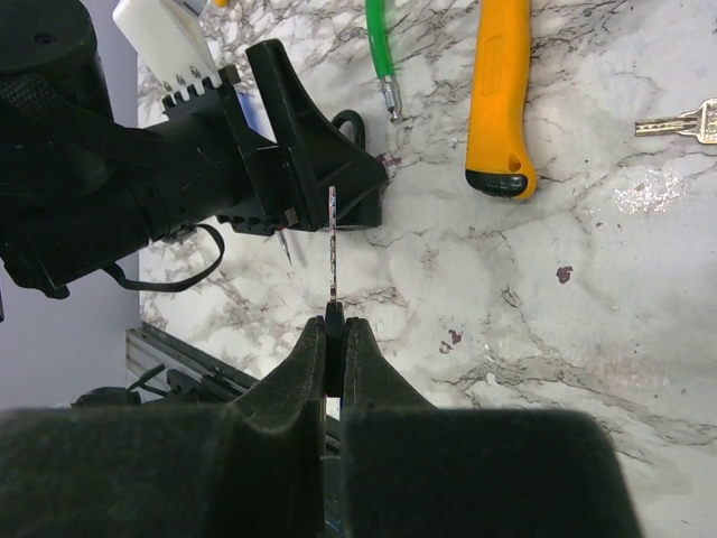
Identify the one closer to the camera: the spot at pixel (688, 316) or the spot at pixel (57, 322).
Looks like the spot at pixel (688, 316).
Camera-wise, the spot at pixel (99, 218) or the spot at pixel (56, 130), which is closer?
Going with the spot at pixel (56, 130).
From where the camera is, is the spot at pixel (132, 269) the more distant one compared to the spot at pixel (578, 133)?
yes
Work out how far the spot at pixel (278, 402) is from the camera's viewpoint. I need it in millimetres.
The camera is 80mm from the spot at pixel (278, 402).
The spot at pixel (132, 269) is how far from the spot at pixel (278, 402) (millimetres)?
It comes to 746mm.
